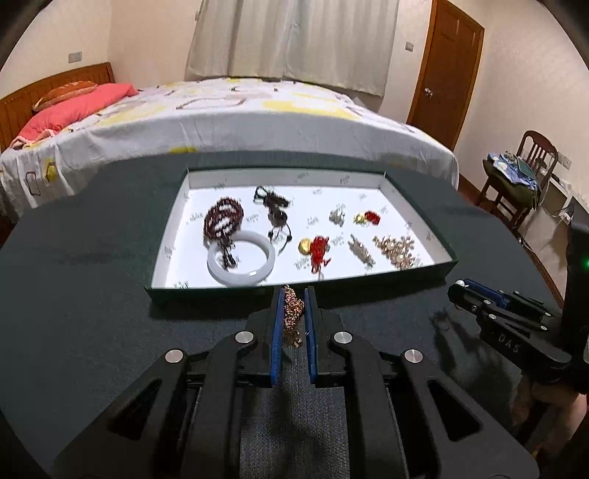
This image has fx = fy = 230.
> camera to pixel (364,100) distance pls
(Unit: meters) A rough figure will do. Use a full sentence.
The camera sees pixel (364,100) at a depth of 1.69 m.
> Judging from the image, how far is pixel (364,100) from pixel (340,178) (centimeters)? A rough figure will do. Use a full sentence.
Measured in 3D, the distance from pixel (364,100) to pixel (340,178) is 183 cm.
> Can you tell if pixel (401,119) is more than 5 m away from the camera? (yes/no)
no
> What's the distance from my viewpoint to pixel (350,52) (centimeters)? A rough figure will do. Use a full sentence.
Relative to the camera, pixel (350,52) sits at a depth of 132 cm.
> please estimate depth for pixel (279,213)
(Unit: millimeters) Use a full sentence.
In this image, the depth of pixel (279,213) is roughly 271 mm.
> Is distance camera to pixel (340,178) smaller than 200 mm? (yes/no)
no
